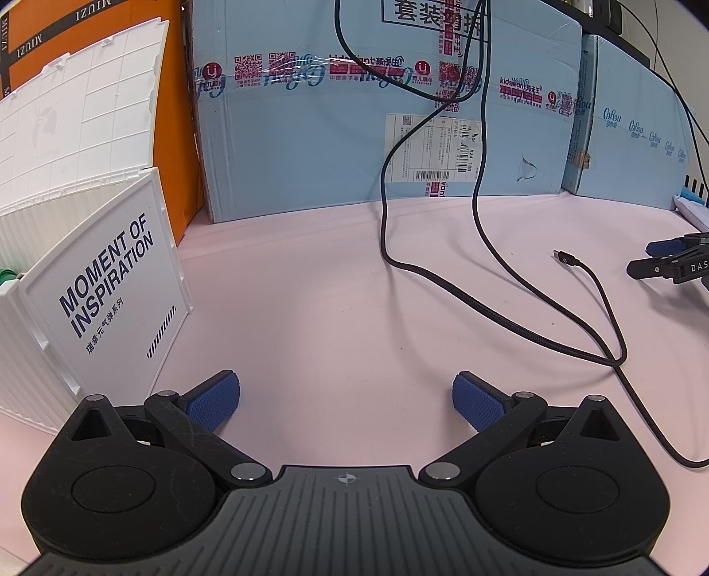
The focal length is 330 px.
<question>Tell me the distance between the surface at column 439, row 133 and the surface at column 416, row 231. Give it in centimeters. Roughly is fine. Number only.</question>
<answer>12</answer>
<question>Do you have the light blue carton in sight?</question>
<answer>Yes.</answer>
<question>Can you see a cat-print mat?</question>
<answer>No.</answer>
